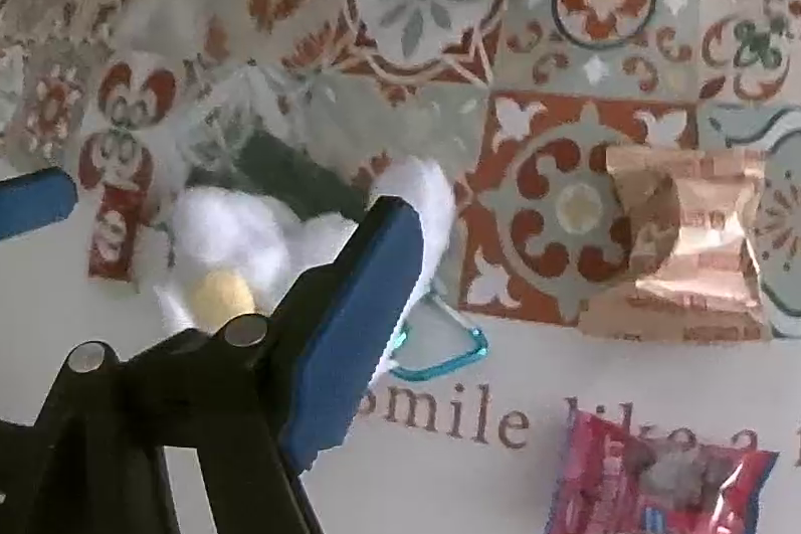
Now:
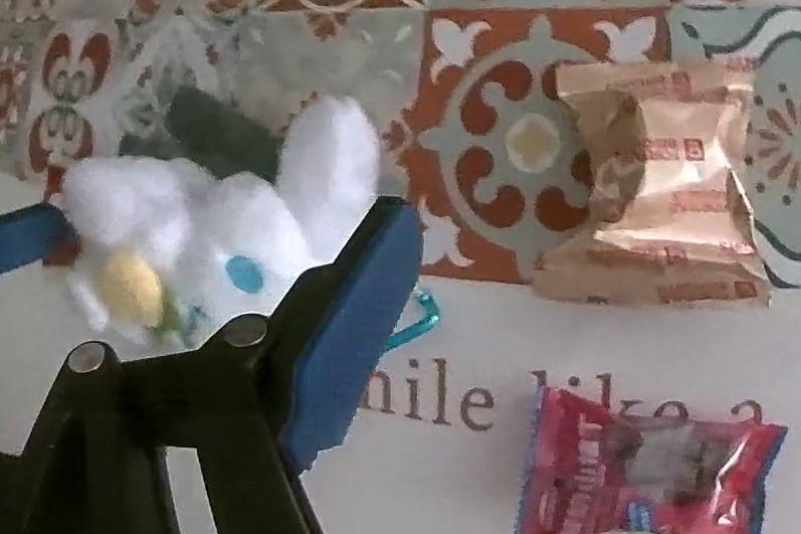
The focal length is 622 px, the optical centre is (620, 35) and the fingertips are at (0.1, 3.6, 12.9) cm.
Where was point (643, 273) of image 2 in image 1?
[671, 316]
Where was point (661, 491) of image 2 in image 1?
[672, 500]
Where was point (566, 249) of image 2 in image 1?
[607, 296]
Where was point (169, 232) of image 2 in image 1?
[268, 258]
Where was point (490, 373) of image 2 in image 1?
[528, 399]
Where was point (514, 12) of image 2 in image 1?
[567, 98]
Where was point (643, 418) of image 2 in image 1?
[658, 441]
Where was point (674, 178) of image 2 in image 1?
[701, 242]
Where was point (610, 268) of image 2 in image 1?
[645, 311]
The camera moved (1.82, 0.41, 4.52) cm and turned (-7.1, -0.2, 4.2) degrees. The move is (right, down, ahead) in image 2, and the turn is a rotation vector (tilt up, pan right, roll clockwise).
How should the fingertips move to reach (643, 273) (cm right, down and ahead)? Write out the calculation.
In image 1: (671, 316)
Lens distortion: too large to triangulate
Estimated depth ≈ 16.7 cm
Right of the camera ≈ 0.7 cm
Down from the camera ≈ 6.7 cm
Offset = (right, down, depth) - fingertips = (0.7, 6.7, 16.7) - (0.1, 3.6, 12.9) = (0.6, 3.1, 3.8) cm
If I closed now, would that point be between the fingertips? no
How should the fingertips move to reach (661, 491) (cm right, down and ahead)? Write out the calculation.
In image 1: (672, 500)
Lens distortion: too large to triangulate
Estimated depth ≈ 14.9 cm
Right of the camera ≈ 1.3 cm
Down from the camera ≈ 13.7 cm
Offset = (right, down, depth) - fingertips = (1.3, 13.7, 14.9) - (0.1, 3.6, 12.9) = (1.2, 10.1, 2.0) cm
If I closed now, would that point be between the fingertips? no
